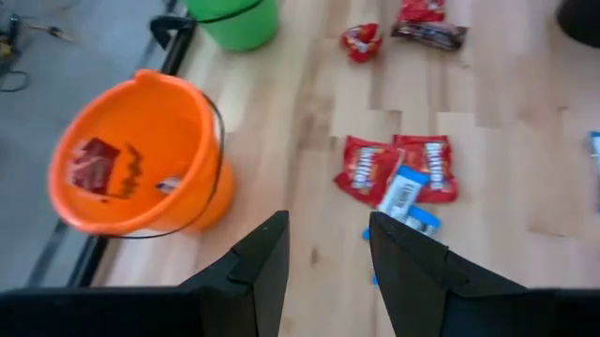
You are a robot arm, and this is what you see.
How far away from the viewer does the red wrapper at (92,167) sit?
a) 12.8 in b) 27.4 in
Answer:
a
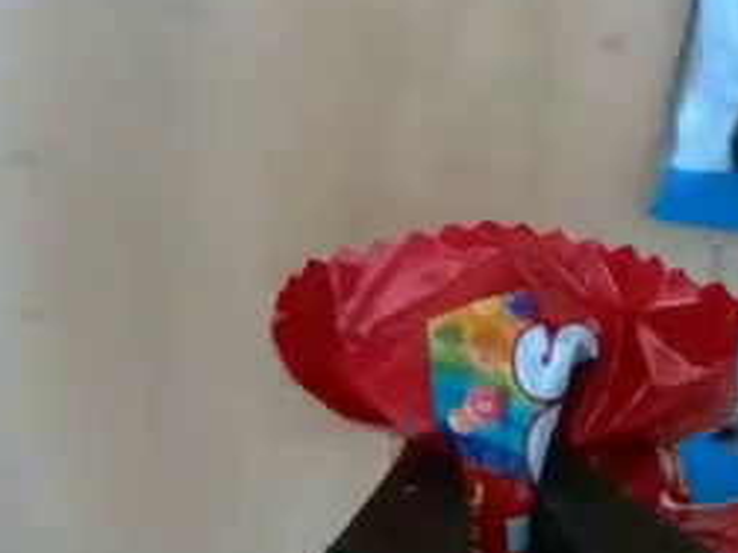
How far away from the viewer does the spot at pixel (454,130) sit?
a) 3.6 in b) 11.1 in c) 6.4 in
Answer:
c
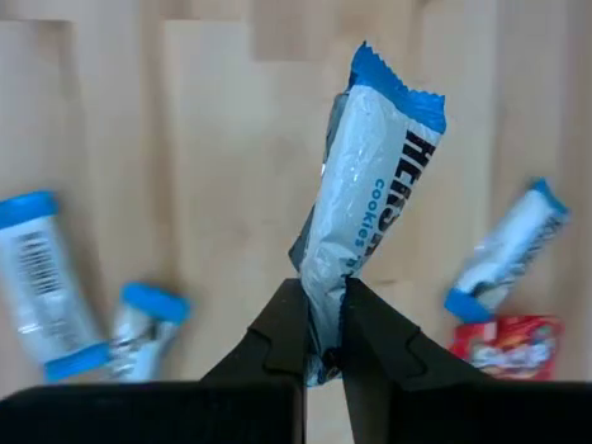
How far away from the viewer does the blue-and-white candy bar at (364,202) sit?
a) 8.1 in b) 3.7 in
Answer:
b
